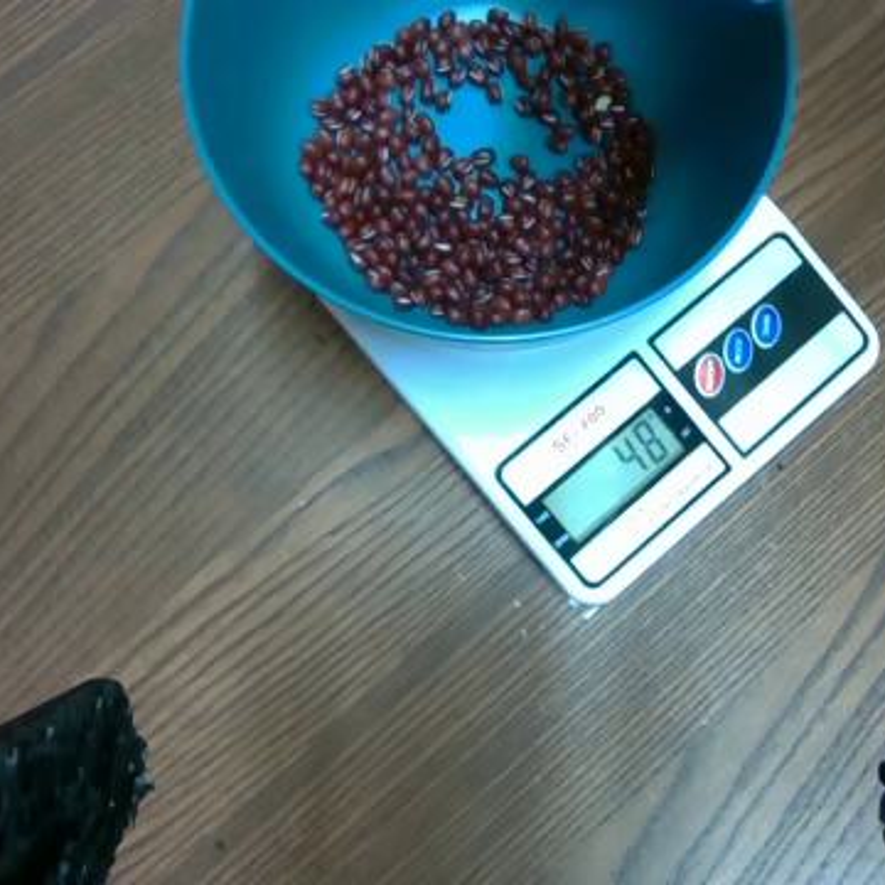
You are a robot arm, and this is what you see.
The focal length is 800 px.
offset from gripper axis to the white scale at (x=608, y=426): right 28 mm, then down 47 mm
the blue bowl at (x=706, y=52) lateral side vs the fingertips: right
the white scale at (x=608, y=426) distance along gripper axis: 188 mm
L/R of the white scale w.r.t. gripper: right
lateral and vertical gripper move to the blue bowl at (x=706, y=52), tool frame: right 56 mm, then up 73 mm
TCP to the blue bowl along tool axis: 213 mm
